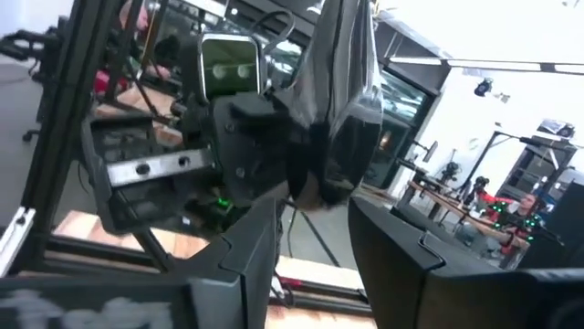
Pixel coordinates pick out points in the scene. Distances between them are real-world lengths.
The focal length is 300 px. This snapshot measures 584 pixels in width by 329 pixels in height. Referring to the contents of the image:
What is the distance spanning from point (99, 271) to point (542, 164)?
14.436 feet

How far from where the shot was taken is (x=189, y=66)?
0.644 ft

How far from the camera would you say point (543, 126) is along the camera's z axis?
3855 mm

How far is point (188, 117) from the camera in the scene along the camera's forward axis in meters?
0.20

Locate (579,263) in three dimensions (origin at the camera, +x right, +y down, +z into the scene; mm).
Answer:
(2643, 909, 2672)

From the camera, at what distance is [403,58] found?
4780 mm

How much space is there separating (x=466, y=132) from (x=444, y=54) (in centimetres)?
132.8

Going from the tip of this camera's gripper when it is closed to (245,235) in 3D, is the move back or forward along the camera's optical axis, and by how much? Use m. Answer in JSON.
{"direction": "back", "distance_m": 0.034}

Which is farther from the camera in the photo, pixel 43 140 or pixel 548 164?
pixel 548 164

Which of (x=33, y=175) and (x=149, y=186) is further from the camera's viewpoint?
(x=33, y=175)

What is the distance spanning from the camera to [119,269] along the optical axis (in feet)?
1.68

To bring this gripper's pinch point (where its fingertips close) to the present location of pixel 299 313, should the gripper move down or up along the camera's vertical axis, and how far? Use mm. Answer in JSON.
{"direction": "down", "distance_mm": 297}

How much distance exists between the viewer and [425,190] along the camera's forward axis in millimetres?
3582

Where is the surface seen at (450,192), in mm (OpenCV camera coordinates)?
(1898, 337, 3475)

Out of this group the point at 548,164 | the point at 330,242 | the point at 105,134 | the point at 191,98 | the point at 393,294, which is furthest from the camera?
the point at 548,164

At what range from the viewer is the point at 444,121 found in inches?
182.38

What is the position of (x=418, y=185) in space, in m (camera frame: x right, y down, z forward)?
(1.618, 0.267, 3.707)

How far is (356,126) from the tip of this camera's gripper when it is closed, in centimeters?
4.2

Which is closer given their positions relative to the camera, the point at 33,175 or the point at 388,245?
the point at 388,245

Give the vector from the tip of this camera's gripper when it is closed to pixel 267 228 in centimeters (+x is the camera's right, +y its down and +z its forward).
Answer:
(-1.7, -0.1, -2.7)

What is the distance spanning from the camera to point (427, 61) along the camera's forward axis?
186.54 inches

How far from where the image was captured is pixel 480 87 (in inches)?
173.86

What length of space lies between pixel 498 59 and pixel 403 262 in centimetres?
527.0

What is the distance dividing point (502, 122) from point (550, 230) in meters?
1.78

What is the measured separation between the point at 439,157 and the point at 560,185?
134.3 centimetres

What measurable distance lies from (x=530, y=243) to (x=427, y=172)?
1.43 meters

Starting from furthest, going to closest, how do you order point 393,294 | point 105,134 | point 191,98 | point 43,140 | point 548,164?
1. point 548,164
2. point 43,140
3. point 191,98
4. point 105,134
5. point 393,294
